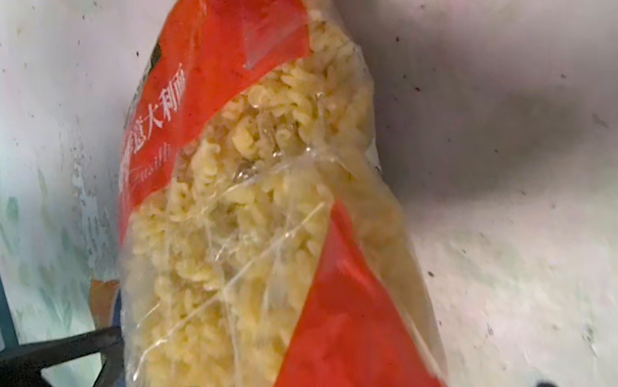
Along the camera's viewing axis, the spot at [183, 150] is 19 cm out.
Looking through the camera, the spot at [172, 28] is about 21 cm away.
From where the picture was taken, the spot at [365, 164] is about 16 cm away.
The Euclidean distance from the spot at [365, 164] to the spot at [450, 305] measures 8 cm.
In camera coordinates, the spot at [450, 305] has a depth of 21 cm.
